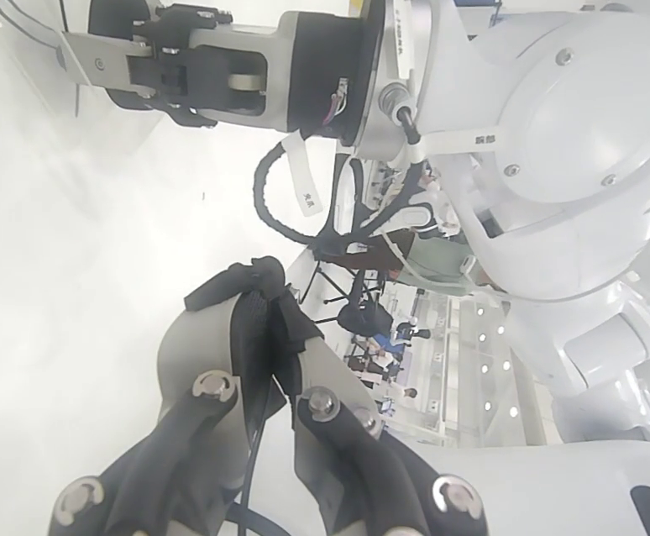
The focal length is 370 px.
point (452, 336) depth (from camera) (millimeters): 5830
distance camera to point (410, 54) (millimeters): 181
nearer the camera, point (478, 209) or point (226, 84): point (226, 84)
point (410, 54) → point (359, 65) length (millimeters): 23
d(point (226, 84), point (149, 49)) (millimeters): 42
